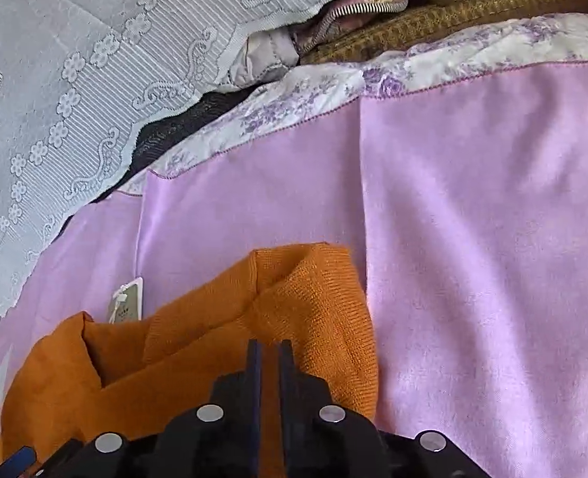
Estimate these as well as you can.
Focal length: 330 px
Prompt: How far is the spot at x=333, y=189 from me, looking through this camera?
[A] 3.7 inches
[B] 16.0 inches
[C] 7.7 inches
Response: [C] 7.7 inches

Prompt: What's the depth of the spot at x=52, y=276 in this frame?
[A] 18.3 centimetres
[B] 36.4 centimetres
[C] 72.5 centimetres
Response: [B] 36.4 centimetres

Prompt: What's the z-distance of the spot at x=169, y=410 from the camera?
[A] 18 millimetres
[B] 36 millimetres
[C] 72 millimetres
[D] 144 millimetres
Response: [D] 144 millimetres

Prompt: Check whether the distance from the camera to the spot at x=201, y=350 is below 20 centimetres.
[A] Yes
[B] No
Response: [A] Yes

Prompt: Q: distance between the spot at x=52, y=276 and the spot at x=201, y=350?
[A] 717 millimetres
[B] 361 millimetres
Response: [B] 361 millimetres

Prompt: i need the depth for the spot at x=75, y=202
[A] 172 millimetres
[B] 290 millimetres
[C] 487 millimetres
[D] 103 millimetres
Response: [C] 487 millimetres

